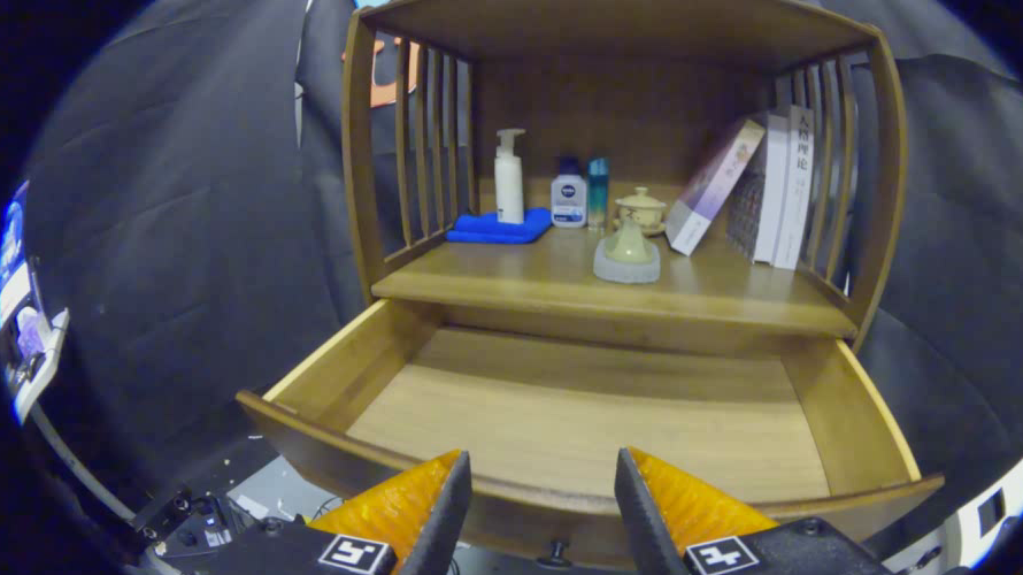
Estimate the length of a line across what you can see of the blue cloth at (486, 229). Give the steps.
Physical span ≈ 16.7 cm
Edge pixels: (447, 233), (550, 223)
Span in pixels = √((550 − 447)² + (233 − 223)²) = 103 px
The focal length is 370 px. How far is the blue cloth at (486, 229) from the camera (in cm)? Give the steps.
Depth = focal length × physical span ÷ span in pixels = 370 × 16.7 ÷ 103 = 60.0 cm
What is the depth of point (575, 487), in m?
0.278
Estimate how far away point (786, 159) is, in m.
0.372
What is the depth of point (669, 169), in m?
0.573
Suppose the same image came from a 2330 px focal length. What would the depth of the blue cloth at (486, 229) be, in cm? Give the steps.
Depth = focal length × physical span ÷ span in pixels = 2330 × 16.7 ÷ 103 = 377.8 cm
